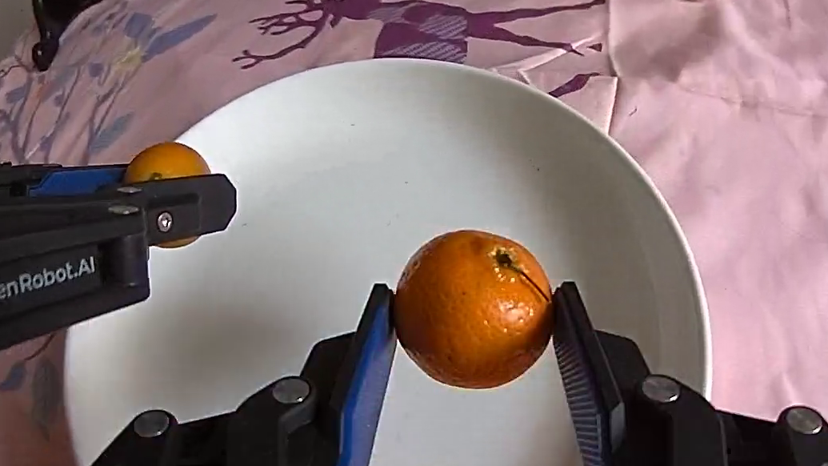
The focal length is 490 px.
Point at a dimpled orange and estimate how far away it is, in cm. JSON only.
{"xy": [473, 307], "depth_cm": 10.3}
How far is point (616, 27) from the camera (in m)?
0.291
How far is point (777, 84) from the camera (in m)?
0.248
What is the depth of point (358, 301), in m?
0.189
